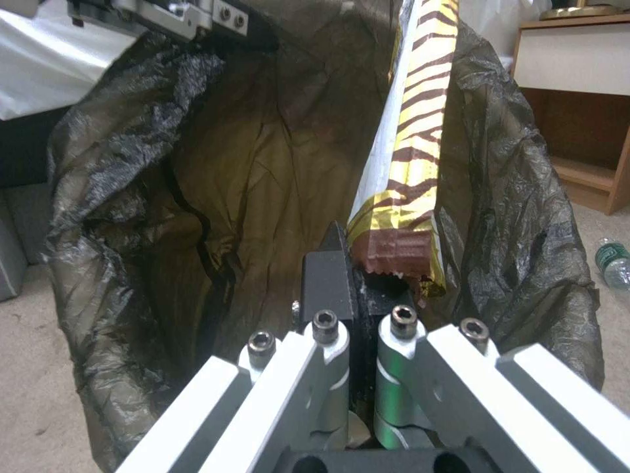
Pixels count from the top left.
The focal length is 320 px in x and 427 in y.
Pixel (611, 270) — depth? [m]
Approx. 0.725 m

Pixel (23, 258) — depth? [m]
Approx. 0.882 m

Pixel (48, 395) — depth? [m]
Approx. 0.555 m

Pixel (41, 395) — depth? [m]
Approx. 0.558 m

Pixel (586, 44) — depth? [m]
Approx. 0.942 m

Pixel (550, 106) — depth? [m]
Approx. 1.170 m

